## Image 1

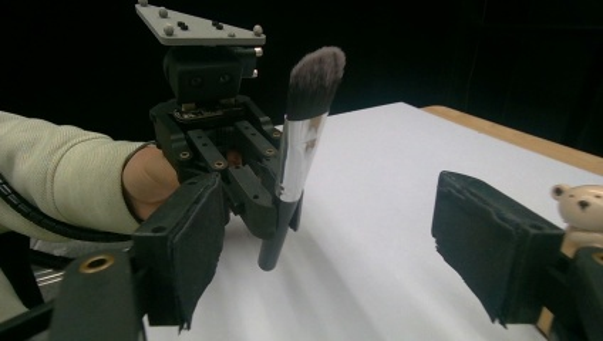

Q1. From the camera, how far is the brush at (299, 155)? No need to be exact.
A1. About 11 centimetres.

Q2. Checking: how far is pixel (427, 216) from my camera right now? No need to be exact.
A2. Pixel (427, 216) sits about 31 centimetres away.

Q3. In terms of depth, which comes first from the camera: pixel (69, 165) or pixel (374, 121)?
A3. Going with pixel (69, 165).

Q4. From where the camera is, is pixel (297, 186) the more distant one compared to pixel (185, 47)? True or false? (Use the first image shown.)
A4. False.

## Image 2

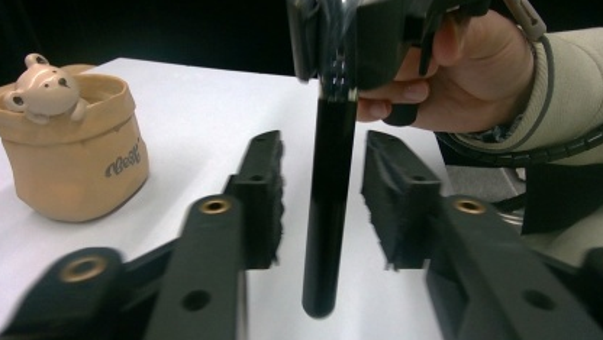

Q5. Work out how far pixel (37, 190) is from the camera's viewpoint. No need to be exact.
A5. The depth is 20 centimetres.

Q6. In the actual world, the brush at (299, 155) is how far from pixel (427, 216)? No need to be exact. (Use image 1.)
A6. They're about 25 centimetres apart.

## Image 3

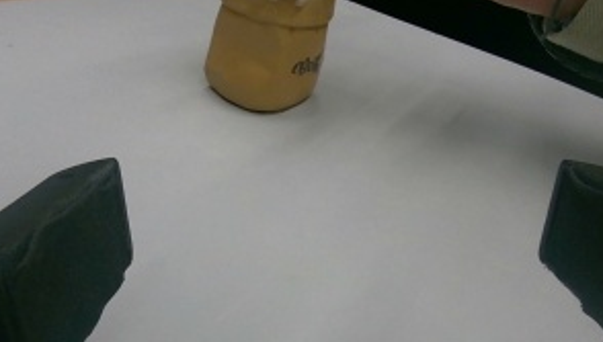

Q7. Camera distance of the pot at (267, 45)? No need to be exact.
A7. 28 centimetres, roughly.

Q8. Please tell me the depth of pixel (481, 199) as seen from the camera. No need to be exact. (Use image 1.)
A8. I'd estimate 7 centimetres.

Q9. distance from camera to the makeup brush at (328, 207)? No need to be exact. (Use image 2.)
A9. I'd estimate 10 centimetres.

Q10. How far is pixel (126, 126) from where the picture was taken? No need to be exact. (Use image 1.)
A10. Approximately 92 centimetres.

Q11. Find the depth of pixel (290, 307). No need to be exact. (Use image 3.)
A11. The camera is 18 centimetres from pixel (290, 307).

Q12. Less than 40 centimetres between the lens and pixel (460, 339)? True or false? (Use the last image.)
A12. True.

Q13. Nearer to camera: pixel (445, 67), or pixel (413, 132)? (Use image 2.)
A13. Pixel (445, 67) is nearer.

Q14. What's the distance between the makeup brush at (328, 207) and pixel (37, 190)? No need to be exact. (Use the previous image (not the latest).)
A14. ~20 centimetres

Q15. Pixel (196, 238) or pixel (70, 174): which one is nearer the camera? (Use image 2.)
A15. Pixel (196, 238).

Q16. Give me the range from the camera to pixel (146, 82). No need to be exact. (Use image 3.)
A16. It's roughly 31 centimetres from the lens.

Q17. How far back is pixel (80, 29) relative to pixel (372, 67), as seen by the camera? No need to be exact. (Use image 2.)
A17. By about 98 centimetres.

